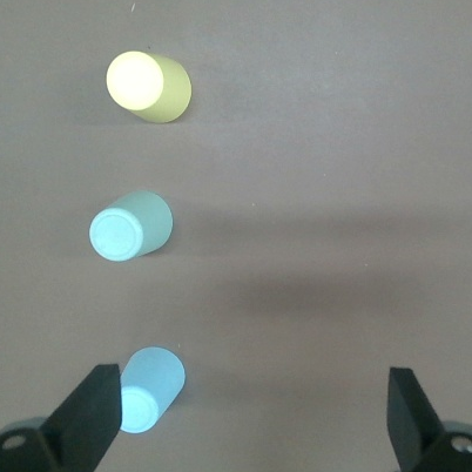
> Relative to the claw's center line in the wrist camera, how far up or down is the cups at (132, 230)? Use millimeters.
up: 6
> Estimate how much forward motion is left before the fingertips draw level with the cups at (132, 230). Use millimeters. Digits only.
302
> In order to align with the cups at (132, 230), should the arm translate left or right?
left
